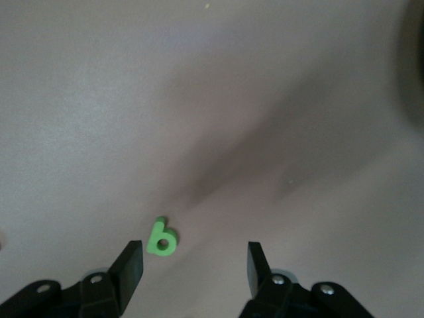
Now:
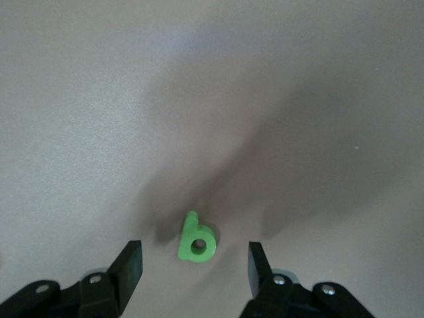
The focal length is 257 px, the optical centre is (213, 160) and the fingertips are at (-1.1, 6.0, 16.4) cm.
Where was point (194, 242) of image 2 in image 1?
[159, 241]
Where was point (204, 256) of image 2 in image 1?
[166, 251]
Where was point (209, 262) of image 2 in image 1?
[170, 257]
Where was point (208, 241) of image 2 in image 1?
[170, 241]
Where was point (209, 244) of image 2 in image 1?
[171, 243]
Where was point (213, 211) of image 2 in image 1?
[177, 217]
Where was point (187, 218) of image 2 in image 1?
[156, 223]
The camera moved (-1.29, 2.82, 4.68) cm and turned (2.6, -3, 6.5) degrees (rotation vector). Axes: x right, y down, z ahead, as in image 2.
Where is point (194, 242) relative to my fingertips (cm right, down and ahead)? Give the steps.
Match in image 1: (159, 241)
Lens distortion: small
Corrected for the turn = (159, 241) rotated by (-2.6, 3, -6.5) degrees = (182, 258)
Shift in y = 258 - 242 = 16 px
Pixels from centre = 258 - 160 = 98 px
Depth = (focal length * move down - pixels from centre * move ahead) / shift = (257 * 2.82 - 98 * 4.68) / 16 = (724.74 - 458.64) / 16 = 266.1 / 16 = 16.6 cm
Right of the camera = (x - centre x) * depth / focal length = (194 - 213) * 16.6 / 257 = -1.2 cm
Down from the camera = (y - centre y) * depth / focal length = (242 - 160) * 16.6 / 257 = 5.3 cm
From the fingertips = (right, down, depth) - fingertips = (-1.2, 5.3, 16.6) - (-1.1, 6.0, 16.4) = (-0.1, -0.7, 0.2) cm
If I closed now, would that point be between the fingertips? yes
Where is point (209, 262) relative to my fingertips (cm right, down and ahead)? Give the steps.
Match in image 1: (170, 257)
Lens distortion: small
Corrected for the turn = (170, 257) rotated by (-2.6, 3, -6.5) degrees = (195, 273)
Shift in x = 195 - 209 = -14 px
Pixels from centre = 195 - 213 = -18 px
Depth = (focal length * move right - pixels from centre * move ahead) / shift = (257 * (-1.29) - (-18) * 4.68) / (-14) = (-331.53 - (-84.24)) / (-14) = -247.29 / (-14) = 17.7 cm
Right of the camera = (x - centre x) * depth / focal length = (209 - 213) * 17.7 / 257 = -0.3 cm
Down from the camera = (y - centre y) * depth / focal length = (262 - 160) * 17.7 / 257 = 7.0 cm
From the fingertips = (right, down, depth) - fingertips = (-0.3, 7.0, 17.7) - (-1.1, 6.0, 16.4) = (0.8, 1.0, 1.3) cm
If I closed now, would that point be between the fingertips? maybe
